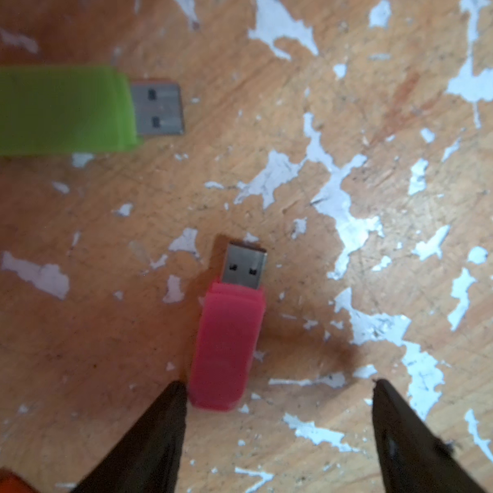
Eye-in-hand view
Prompt: how long the pink usb drive is in centimetres? No need to be exact.
Response: Around 5 cm long.

Prompt: Jaw opening for the pink usb drive in centimetres? No need to be exact.
Response: Around 2 cm, I'd say.

